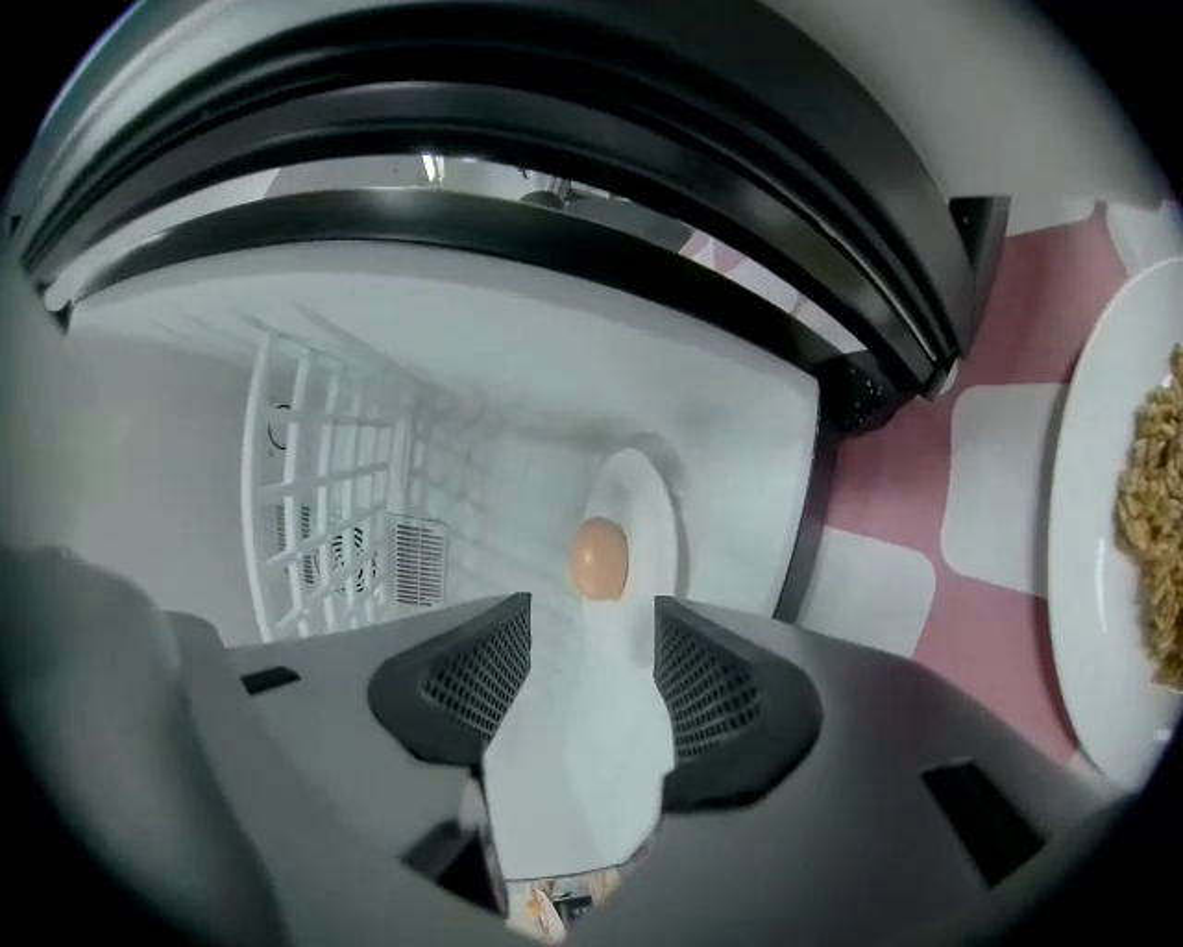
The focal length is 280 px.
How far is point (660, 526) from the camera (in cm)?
14.8
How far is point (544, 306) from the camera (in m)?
0.067
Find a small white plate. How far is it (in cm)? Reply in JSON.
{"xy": [646, 485], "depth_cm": 17.1}
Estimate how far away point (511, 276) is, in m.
0.061
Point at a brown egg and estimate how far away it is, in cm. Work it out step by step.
Position in the image: (597, 557)
Opposite edges: (598, 518), (598, 602)
Span in the image = 602 - 518 = 84 px
True span ~ 5.9 cm
Depth = focal length * true span / span in the image = 280 * 5.9 / 84 = 19.7 cm
